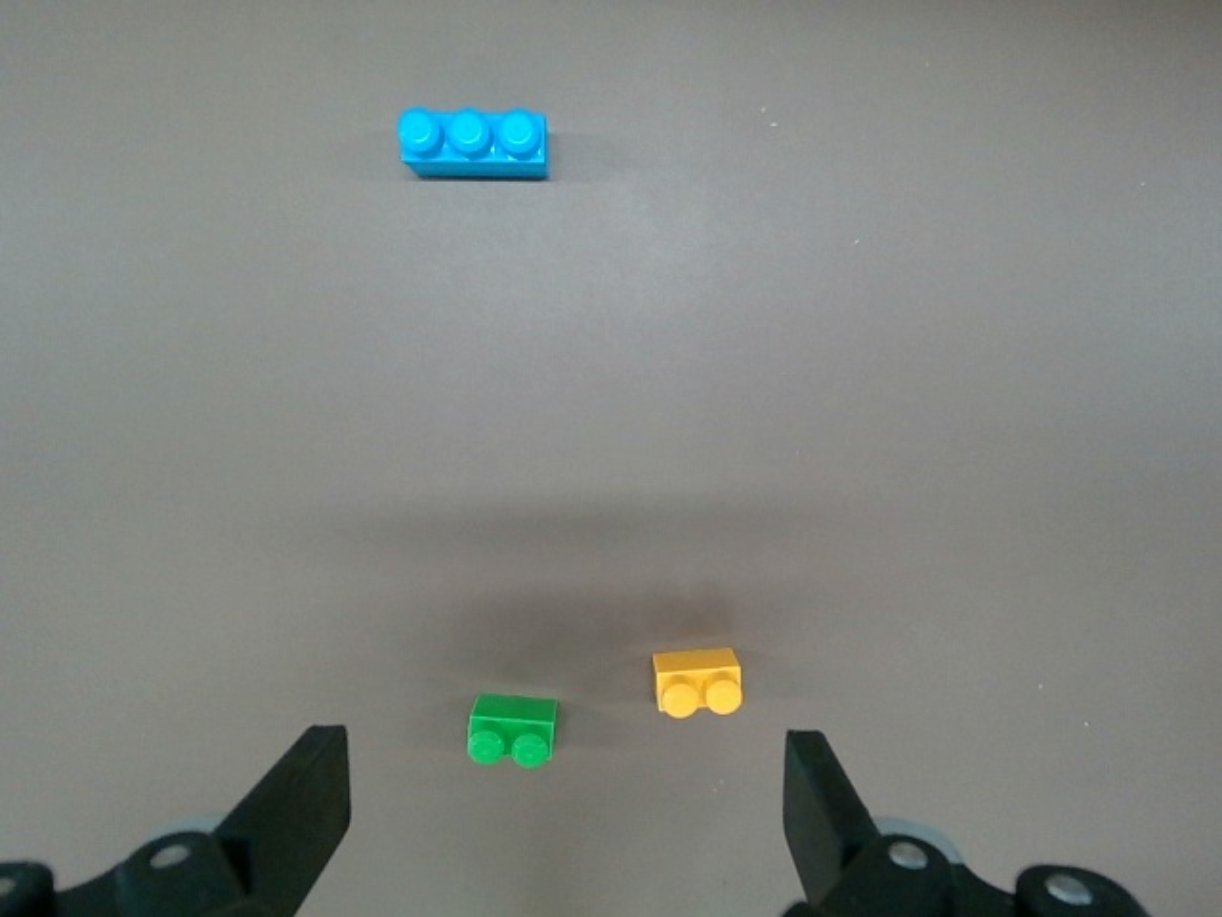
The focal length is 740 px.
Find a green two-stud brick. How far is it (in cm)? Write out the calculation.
Location: (514, 726)
Endpoints: (469, 727), (554, 735)
Size in pixels = sqrt((554 - 469)^2 + (735 - 727)^2) = 85 px
Physical size: about 6.3 cm
Distance from the camera = focal length * physical size / size in pixels = 740 * 6.3 / 85 = 54.8 cm
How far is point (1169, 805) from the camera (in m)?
0.612
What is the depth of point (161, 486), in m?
0.548
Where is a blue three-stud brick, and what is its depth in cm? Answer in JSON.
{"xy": [472, 142], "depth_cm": 47.2}
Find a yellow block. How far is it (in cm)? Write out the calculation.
Location: (699, 682)
Endpoints: (654, 686), (742, 680)
Size in pixels = sqrt((742 - 654)^2 + (686 - 680)^2) = 88 px
Physical size: about 6.4 cm
Distance from the camera = focal length * physical size / size in pixels = 740 * 6.4 / 88 = 53.8 cm
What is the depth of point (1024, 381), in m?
0.553
